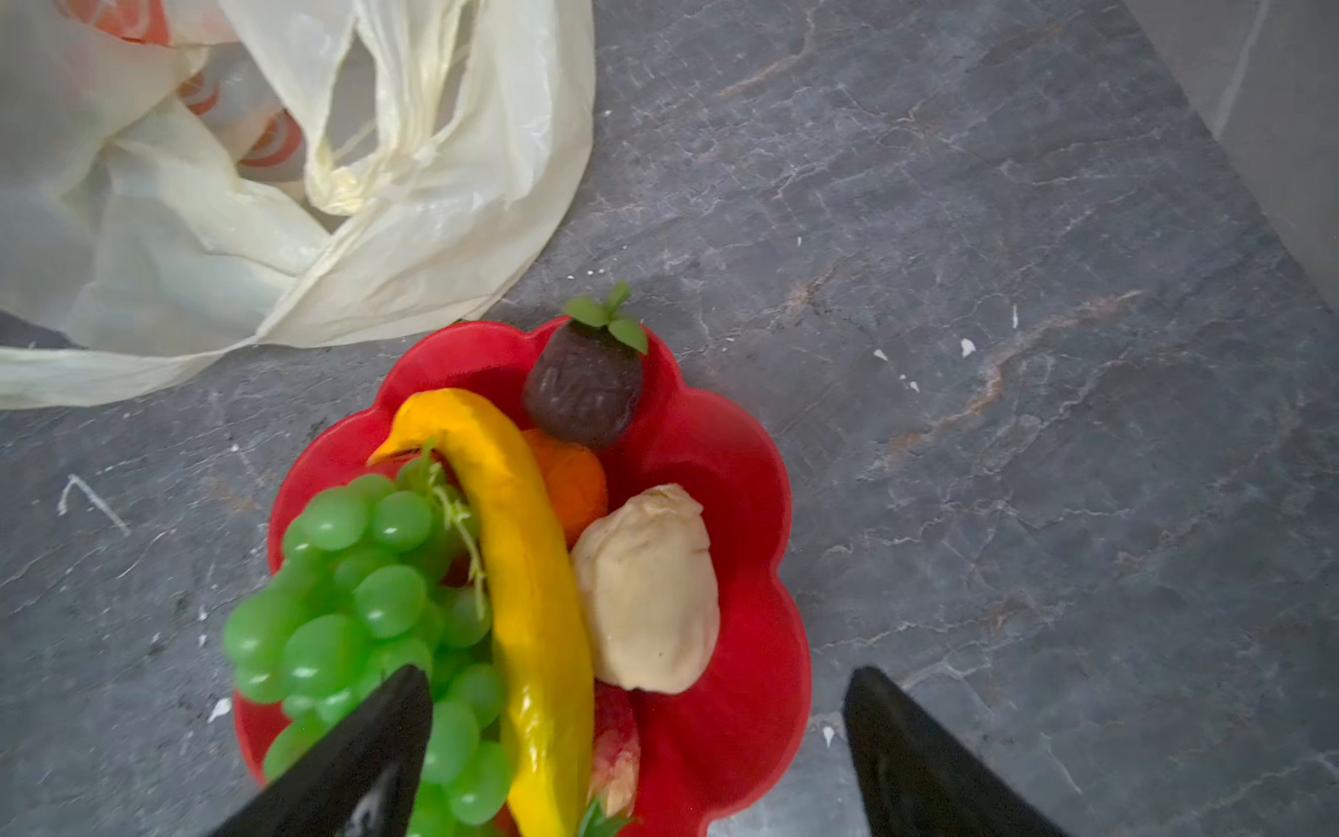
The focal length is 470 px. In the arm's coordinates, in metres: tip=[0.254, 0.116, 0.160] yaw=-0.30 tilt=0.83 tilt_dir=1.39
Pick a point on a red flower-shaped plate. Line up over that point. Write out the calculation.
Red flower-shaped plate: pixel (747, 507)
Where the gripper would land: (666, 647)
Error right in the picture ≈ 0.036 m
Error up in the picture ≈ 0.052 m
Picture right, in the arm's axes = (cos(yaw), sin(yaw)) = (cos(-0.30), sin(-0.30)) = (0.955, -0.296)
Picture up, in the arm's axes = (-sin(yaw), cos(yaw)) = (0.296, 0.955)
Move = error right · picture right + error up · picture up = 0.036 · (0.955, -0.296) + 0.052 · (0.296, 0.955) = (0.050, 0.039) m
Goal = tip + move = (0.254, 0.116) + (0.050, 0.039) = (0.304, 0.155) m
Distance to move = √(0.050² + 0.039²) = 0.063 m
Lined up to begin with (within 0.02 m)? 0.063 ≥ 0.02, so no
